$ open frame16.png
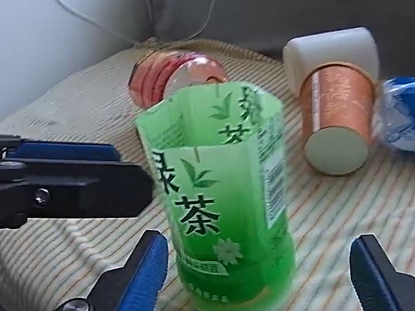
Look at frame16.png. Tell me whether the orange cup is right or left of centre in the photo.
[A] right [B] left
[A] right
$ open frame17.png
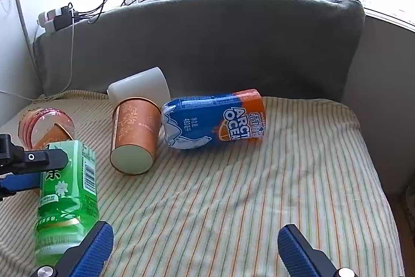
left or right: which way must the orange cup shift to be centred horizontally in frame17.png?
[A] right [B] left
[A] right
